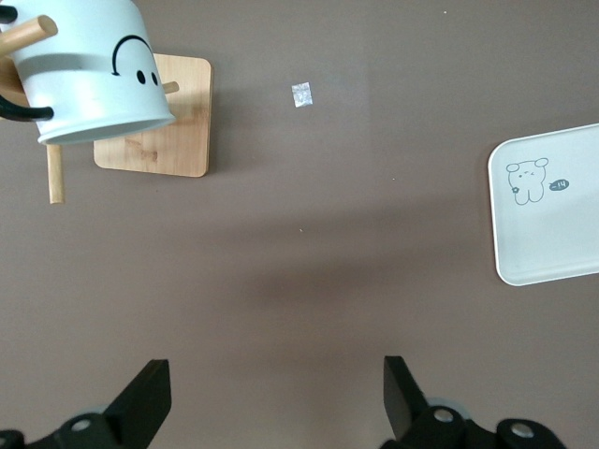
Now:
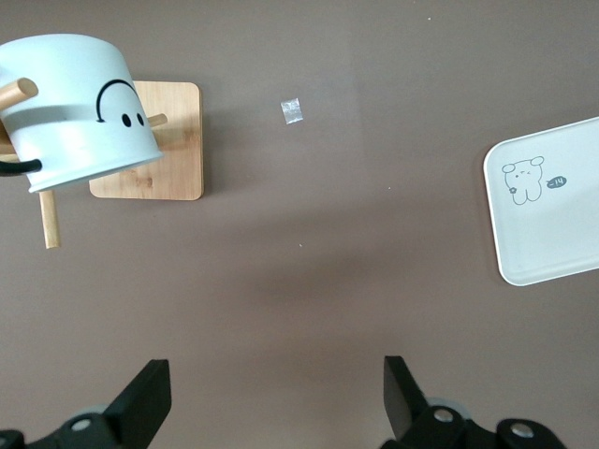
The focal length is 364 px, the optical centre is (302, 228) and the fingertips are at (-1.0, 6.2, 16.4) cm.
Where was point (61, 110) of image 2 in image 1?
[77, 59]
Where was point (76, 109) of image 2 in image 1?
[92, 59]
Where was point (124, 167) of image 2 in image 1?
[135, 124]
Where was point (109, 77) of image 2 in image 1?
[127, 32]
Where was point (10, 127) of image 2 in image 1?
[24, 74]
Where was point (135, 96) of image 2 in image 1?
[151, 55]
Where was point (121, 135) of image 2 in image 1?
[134, 91]
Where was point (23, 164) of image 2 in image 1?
[35, 109]
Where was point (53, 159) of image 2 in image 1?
[65, 108]
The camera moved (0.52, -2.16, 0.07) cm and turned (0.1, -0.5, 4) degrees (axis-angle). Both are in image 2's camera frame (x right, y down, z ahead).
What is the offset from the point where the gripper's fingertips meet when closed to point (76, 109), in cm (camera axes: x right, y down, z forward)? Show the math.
Match in image 1: (92, 59)
Lens distortion: small
With the camera's turn undone = (92, 59) rotated by (-0.1, 0.5, -4) degrees = (85, 75)
Shift in y = 75 - 109 = -34 px
Pixels from centre = 75 - 228 = -153 px
Depth = (focal length * move down - pixels from centre * move ahead) / shift = (364 * (-2.16) - (-153) * 0.07) / (-34) = (-786.24 - (-10.71)) / (-34) = -775.53 / (-34) = 22.8 cm
Right of the camera: about -14.3 cm
Down from the camera: about -7.5 cm
From the fingertips = (right, down, depth) - fingertips = (-14.3, -7.5, 22.8) - (-1.0, 6.2, 16.4) = (-13.3, -13.7, 6.4) cm
Is that point where the fingertips would close? no
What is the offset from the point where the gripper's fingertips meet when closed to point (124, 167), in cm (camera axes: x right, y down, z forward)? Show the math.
Match in image 1: (135, 124)
Lens distortion: small
With the camera's turn undone = (135, 124) rotated by (-0.1, 0.5, -4) degrees = (132, 137)
Shift in y = 137 - 167 = -30 px
Pixels from centre = 137 - 228 = -91 px
Depth = (focal length * move down - pixels from centre * move ahead) / shift = (364 * (-2.16) - (-91) * 0.07) / (-30) = (-786.24 - (-6.37)) / (-30) = -779.87 / (-30) = 26.0 cm
Right of the camera = (x - centre x) * depth / focal length = (124 - 302) * 26.0 / 364 = -12.7 cm
Down from the camera = (y - centre y) * depth / focal length = (167 - 228) * 26.0 / 364 = -4.4 cm
From the fingertips = (right, down, depth) - fingertips = (-12.7, -4.4, 26.0) - (-1.0, 6.2, 16.4) = (-11.7, -10.6, 9.6) cm
Is that point where the fingertips would close? no
